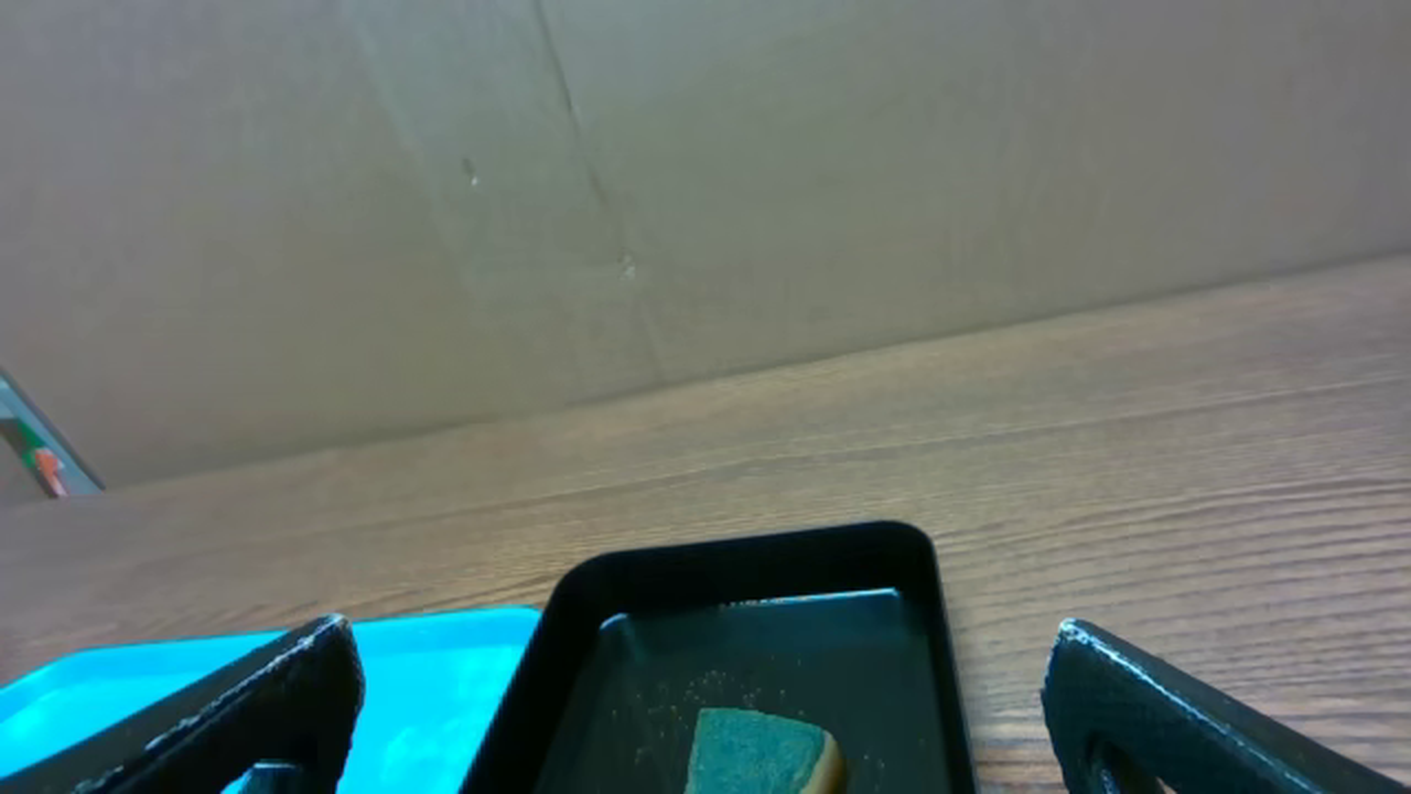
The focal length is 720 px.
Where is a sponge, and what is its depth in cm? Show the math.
Pixel: (761, 753)
Edges: (693, 750), (838, 750)
Span in pixels = 838 − 693 = 145 px
True span ≈ 5.4 cm
Distance = focal length × true span ÷ span in pixels = 720 × 5.4 ÷ 145 = 26.8 cm
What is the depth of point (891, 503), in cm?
42.1
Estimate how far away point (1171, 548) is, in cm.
33.3
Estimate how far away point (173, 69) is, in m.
0.585
